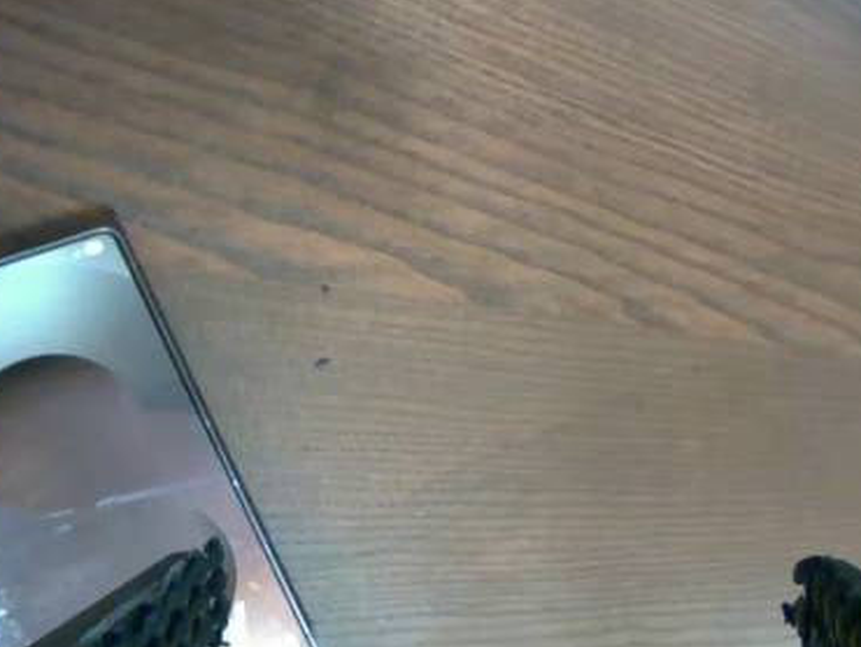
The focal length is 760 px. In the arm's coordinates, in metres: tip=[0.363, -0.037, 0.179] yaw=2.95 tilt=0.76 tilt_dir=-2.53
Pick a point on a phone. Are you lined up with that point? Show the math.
Phone: pixel (8, 368)
Going straight down, the gripper lands at: (220, 464)
Gap right in the picture: about -0.058 m
Gap up in the picture: about 0.030 m
Picture right, in the arm's axes = (cos(yaw), sin(yaw)) = (cos(2.95), sin(2.95)) = (-0.982, 0.190)
Picture up, in the arm's axes = (-sin(yaw), cos(yaw)) = (-0.190, -0.982)
Move = gap right * picture right + gap up * picture up = -0.058 * (-0.982, 0.190) + 0.030 * (-0.190, -0.982) = (0.051, -0.040) m
Goal = tip + move = (0.363, -0.037) + (0.051, -0.040) = (0.414, -0.077) m
Length of the move = sqrt(0.051^2 + (-0.040)^2) = 0.065 m
Lined up (within 0.02 m)? 0.065 >= 0.02, so no
